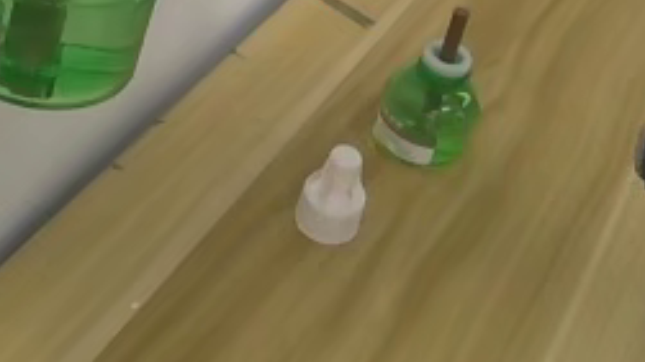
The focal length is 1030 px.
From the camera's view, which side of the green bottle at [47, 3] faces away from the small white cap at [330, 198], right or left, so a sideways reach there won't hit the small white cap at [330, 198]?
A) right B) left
B
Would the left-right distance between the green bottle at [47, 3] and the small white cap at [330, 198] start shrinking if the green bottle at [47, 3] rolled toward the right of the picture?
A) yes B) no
A
